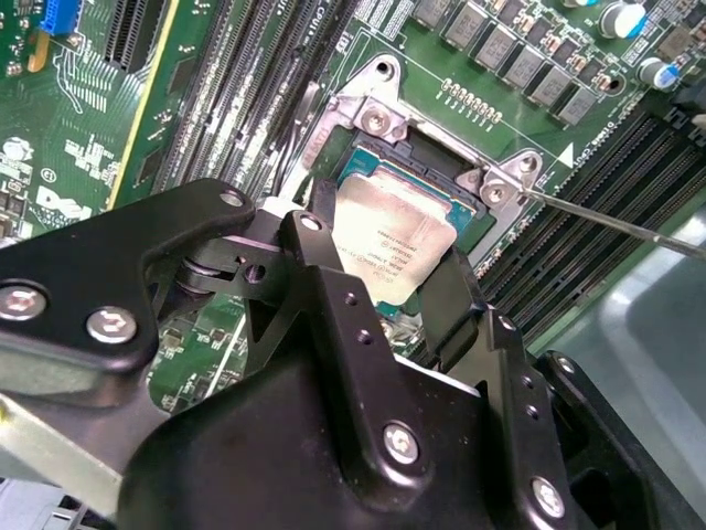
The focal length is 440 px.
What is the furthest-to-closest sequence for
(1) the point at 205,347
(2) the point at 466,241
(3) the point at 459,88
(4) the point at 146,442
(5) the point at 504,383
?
(1) the point at 205,347, (2) the point at 466,241, (3) the point at 459,88, (5) the point at 504,383, (4) the point at 146,442

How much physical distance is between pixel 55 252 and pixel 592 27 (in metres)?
0.144

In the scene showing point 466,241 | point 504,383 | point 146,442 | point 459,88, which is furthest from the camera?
point 466,241

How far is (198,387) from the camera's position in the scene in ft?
0.684

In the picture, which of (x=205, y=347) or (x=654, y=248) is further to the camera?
(x=205, y=347)

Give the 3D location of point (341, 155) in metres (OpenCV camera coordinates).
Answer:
(-0.003, -0.035, 0.144)

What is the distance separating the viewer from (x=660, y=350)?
0.146m

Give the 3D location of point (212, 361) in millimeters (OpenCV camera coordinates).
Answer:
(-64, 46, 199)

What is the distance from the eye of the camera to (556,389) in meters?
0.113

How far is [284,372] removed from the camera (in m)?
0.074

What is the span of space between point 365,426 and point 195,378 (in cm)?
16.4

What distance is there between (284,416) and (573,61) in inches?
5.00

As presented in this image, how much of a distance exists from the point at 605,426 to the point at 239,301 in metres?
0.133

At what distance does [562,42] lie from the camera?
0.410 ft

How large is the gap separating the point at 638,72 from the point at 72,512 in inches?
12.17

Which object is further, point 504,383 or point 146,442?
point 504,383

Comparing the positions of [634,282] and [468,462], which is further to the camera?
[634,282]

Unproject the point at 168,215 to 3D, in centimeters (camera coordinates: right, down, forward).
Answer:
(-3.8, -1.0, 9.1)

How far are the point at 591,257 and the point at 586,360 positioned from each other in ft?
0.132

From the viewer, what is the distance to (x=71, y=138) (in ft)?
0.472

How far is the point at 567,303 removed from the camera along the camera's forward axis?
0.567 ft

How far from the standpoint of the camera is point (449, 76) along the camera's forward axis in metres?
0.131

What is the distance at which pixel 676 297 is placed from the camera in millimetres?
149
